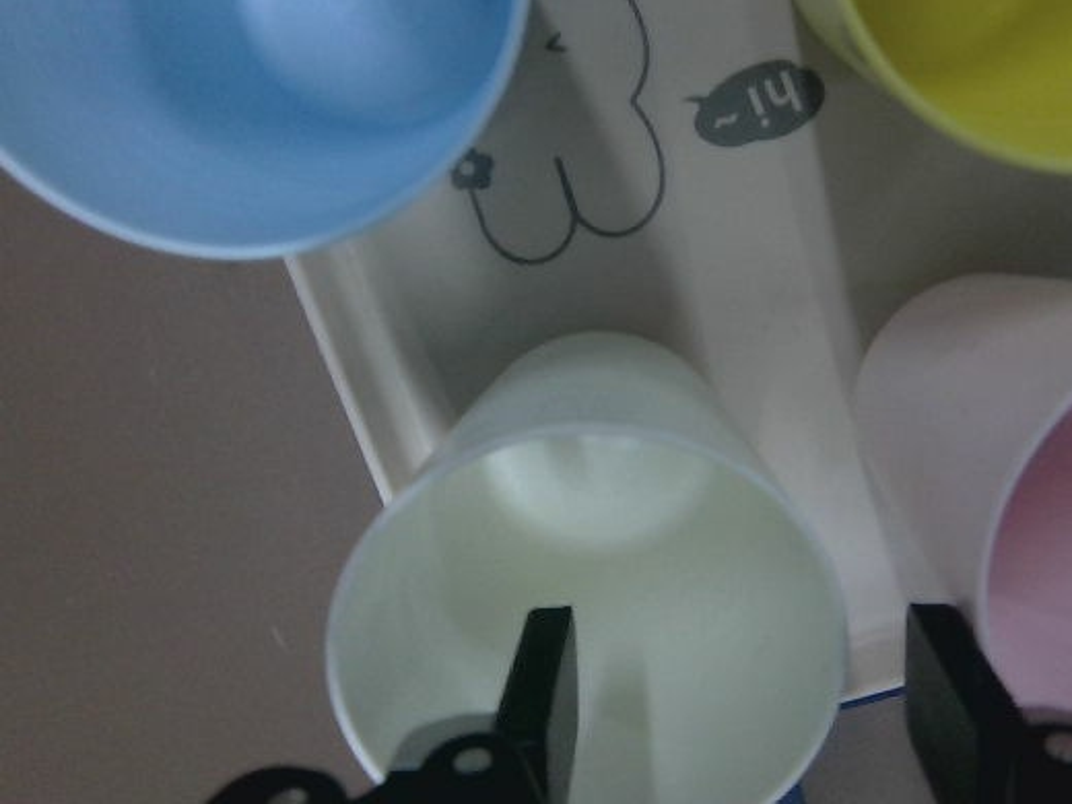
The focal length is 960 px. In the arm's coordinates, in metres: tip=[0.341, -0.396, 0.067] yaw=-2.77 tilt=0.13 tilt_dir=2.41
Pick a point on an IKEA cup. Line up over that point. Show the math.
IKEA cup: pixel (598, 489)
Spot straight below the gripper: (712, 531)
Offset right in the image ≈ -0.025 m
Offset up in the image ≈ 0.002 m
Image right, in the arm's axes = (cos(yaw), sin(yaw)) = (cos(-2.77), sin(-2.77)) = (-0.932, -0.363)
Image up, in the arm's axes = (-sin(yaw), cos(yaw)) = (0.363, -0.932)
Move = offset right · image right + offset up · image up = -0.025 · (-0.932, -0.363) + 0.002 · (0.363, -0.932) = (0.024, 0.007) m
Goal = tip + move = (0.341, -0.396) + (0.024, 0.007) = (0.365, -0.389) m
Distance to move = √(0.024² + 0.007²) = 0.025 m
Lined up already (within 0.02 m)? 0.025 ≥ 0.02, so no
